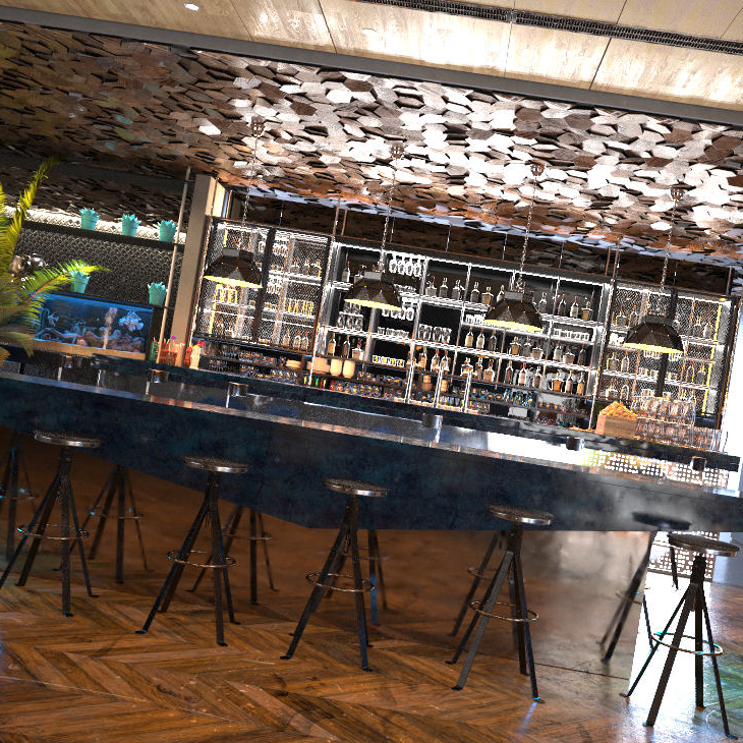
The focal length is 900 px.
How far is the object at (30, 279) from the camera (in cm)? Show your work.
Endpoints: (14, 283), (46, 277)
True size: about 41.9 cm
Apparent size = sqrt((46 - 14)^2 + (283 - 277)^2) = 33 px
Distance = focal length * true size / apparent size = 900 * 41.9 / 33 = 1142.7 cm
